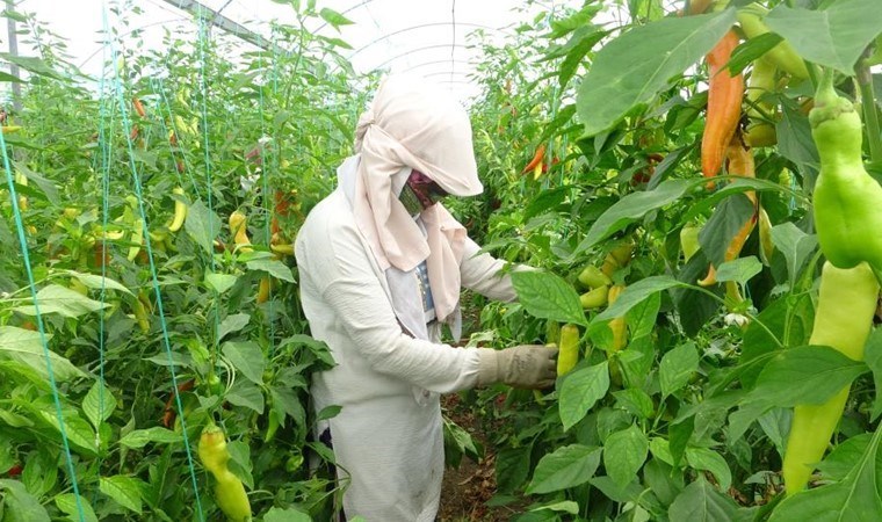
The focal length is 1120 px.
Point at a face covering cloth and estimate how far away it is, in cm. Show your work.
Pixel: (429, 152)
Edges: (404, 75), (439, 319)
Size in pixels = √((439 - 404)² + (319 - 75)²) = 246 px
True size ≈ 49.7 cm
Distance from the camera = focal length × true size / size in pixels = 1120 × 49.7 / 246 = 226.3 cm
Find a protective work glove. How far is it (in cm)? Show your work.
Pixel: (519, 367)
Edges: (478, 367), (556, 365)
Size in pixels = √((556 - 478)² + (367 - 365)²) = 78 px
True size ≈ 15.6 cm
Distance from the camera = focal length × true size / size in pixels = 1120 × 15.6 / 78 = 224.0 cm
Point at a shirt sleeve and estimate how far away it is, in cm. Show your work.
Pixel: (384, 326)
Edges: (322, 248), (453, 391)
Size in pixels = √((453 - 322)² + (391 - 248)²) = 194 px
True size ≈ 38.7 cm
Distance from the camera = focal length × true size / size in pixels = 1120 × 38.7 / 194 = 223.4 cm
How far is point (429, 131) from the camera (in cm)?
220.4
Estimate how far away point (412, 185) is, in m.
2.31
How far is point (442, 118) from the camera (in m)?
2.22
